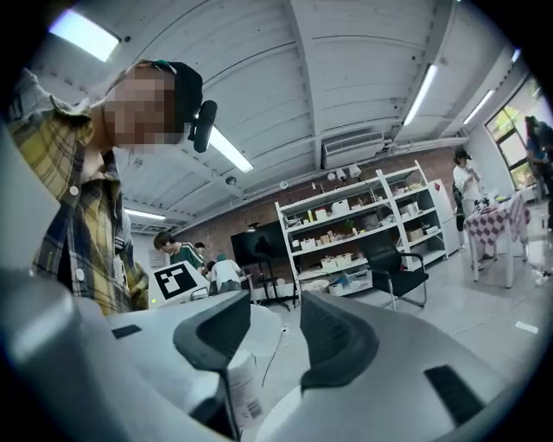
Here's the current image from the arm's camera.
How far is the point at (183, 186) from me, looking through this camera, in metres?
About 2.42 m.
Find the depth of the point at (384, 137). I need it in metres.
About 2.14 m.
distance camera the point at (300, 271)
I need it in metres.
About 2.54 m.
